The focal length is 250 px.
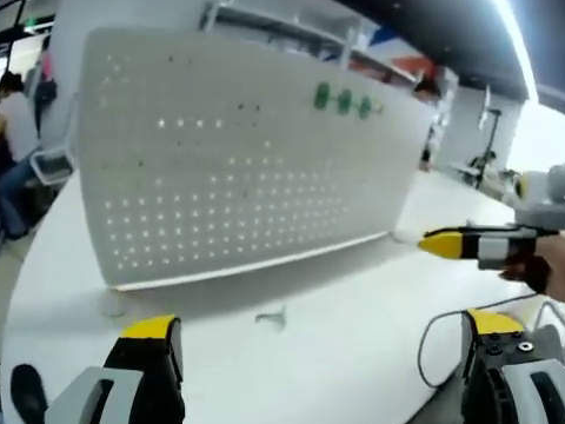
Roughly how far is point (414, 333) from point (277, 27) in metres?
2.770

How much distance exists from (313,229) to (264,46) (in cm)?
34.3

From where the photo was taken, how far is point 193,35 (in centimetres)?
23.0

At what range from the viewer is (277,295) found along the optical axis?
0.409m

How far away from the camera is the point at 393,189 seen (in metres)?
0.580

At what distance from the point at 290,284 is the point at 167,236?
0.742 ft

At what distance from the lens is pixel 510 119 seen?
309.7 centimetres

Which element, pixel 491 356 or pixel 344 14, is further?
pixel 344 14

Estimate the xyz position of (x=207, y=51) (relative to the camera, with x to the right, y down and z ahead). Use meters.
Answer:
(-0.098, -0.191, 0.249)

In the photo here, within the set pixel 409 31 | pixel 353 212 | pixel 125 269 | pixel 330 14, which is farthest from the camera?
pixel 409 31

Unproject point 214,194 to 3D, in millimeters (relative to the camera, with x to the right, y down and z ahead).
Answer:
(-99, -24, 354)

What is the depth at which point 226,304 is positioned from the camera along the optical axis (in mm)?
370

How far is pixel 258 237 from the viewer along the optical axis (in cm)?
43.2

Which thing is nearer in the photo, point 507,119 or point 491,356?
point 491,356

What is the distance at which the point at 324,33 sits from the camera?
7.038 feet

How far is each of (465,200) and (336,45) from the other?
2376 millimetres

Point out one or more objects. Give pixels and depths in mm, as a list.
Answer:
- white desk [327, 383]: 265 mm
- perforated mounting plate [232, 172]: 351 mm
- small hook assembly [272, 317]: 363 mm

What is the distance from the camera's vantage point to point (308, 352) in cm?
30.9
